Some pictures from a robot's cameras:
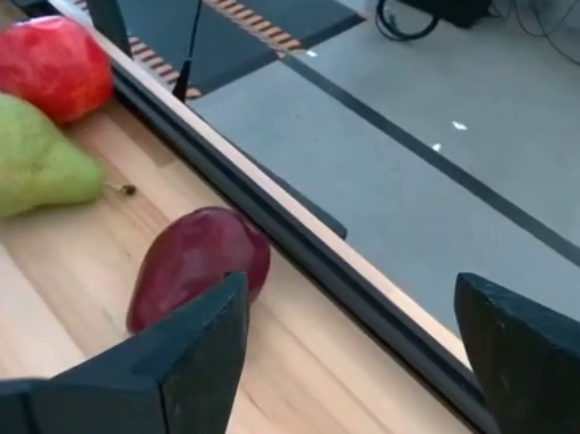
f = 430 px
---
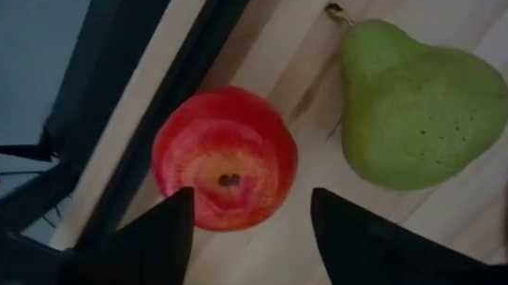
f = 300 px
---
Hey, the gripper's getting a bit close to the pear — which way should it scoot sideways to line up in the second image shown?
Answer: right
